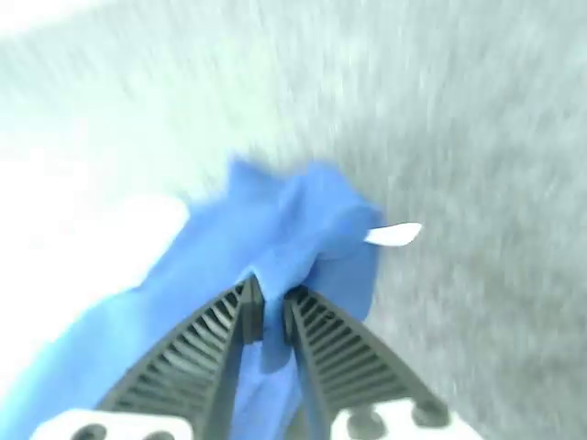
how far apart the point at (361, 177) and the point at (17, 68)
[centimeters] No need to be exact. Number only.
35
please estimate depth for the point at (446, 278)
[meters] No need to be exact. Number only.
0.28
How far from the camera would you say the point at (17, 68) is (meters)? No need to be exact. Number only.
0.40
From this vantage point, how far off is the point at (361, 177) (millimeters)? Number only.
301
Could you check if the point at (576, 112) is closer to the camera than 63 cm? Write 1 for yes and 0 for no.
1
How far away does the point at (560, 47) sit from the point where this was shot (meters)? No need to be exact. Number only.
0.28
